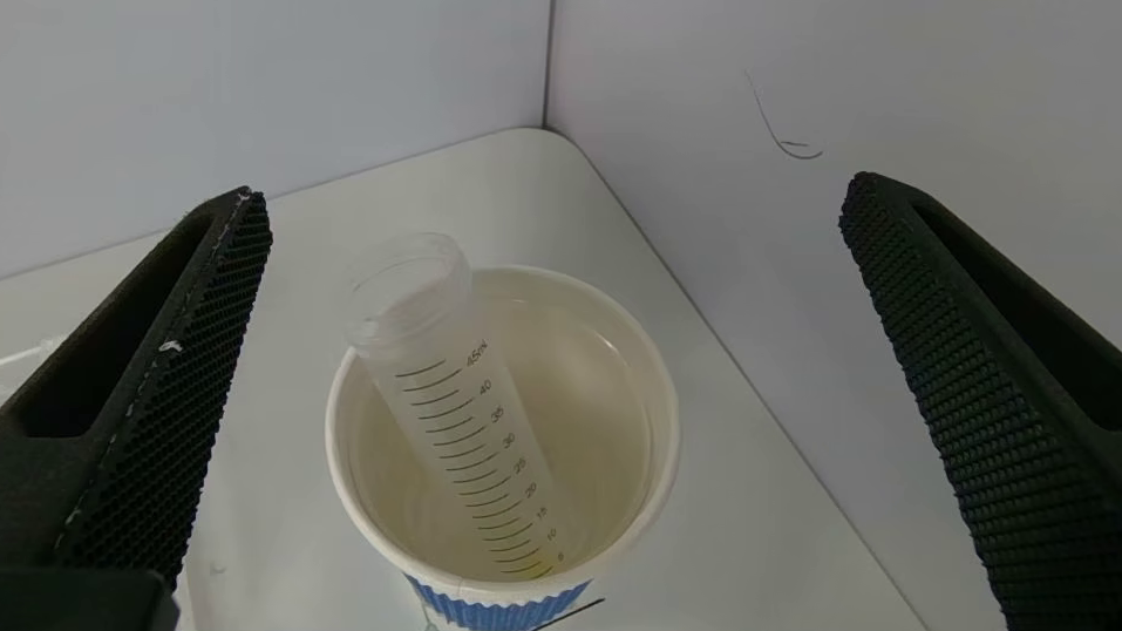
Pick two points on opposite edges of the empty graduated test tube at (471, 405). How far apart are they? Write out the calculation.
Physical size ≈ 2.8 cm
Opposite edges: (403, 432), (515, 388)
Size in pixels = √((515 - 403)² + (432 - 388)²) = 120 px
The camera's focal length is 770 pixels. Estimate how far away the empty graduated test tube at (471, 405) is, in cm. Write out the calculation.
Distance = focal length × physical size / size in pixels = 770 × 2.8 / 120 = 18.0 cm
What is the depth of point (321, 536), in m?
0.240
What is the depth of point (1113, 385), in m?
0.081
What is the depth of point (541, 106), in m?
0.361
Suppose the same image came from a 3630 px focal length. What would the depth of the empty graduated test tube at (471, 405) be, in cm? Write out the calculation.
Distance = focal length × physical size / size in pixels = 3630 × 2.8 / 120 = 84.7 cm
